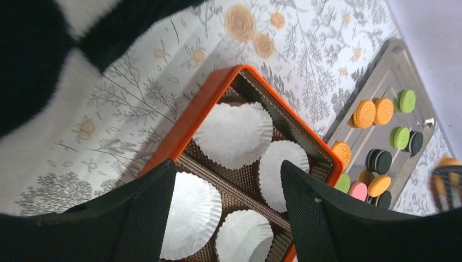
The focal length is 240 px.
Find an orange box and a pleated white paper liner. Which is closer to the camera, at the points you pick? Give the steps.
Orange box: at (245, 89), depth ≈ 25.6 cm
Pleated white paper liner: at (233, 136), depth ≈ 28.1 cm
Depths: 25.6 < 28.1
Answer: orange box
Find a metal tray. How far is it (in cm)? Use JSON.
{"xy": [393, 77], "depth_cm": 42.3}
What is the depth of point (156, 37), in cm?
23.2
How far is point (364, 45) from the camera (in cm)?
38.1
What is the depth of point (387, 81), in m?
0.42
